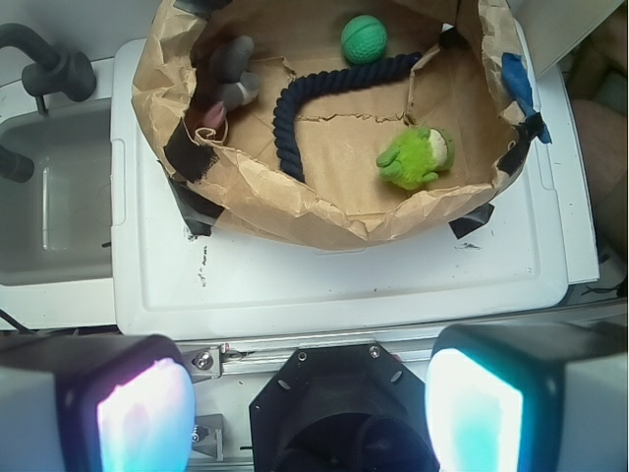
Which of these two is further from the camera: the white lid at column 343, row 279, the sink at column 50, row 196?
The sink.

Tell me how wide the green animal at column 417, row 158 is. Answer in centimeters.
5.9 centimeters.

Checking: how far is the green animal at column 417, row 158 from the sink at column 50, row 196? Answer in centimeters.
36.8 centimeters.

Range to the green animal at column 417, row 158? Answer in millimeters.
253 millimeters.

